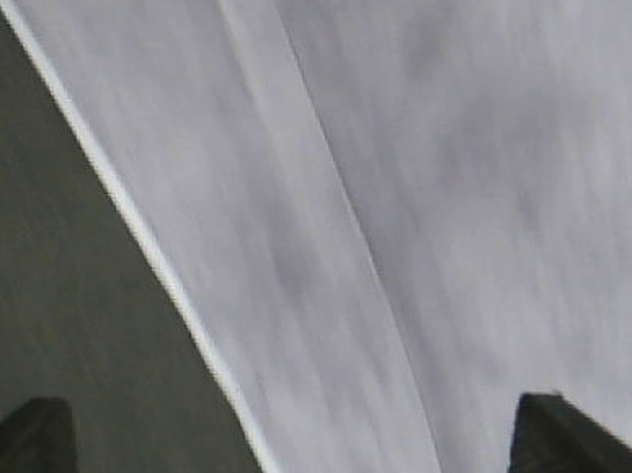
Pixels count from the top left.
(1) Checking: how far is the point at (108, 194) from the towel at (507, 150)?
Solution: 6 in
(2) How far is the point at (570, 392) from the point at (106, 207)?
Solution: 7 in
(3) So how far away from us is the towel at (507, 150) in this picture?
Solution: 12 in
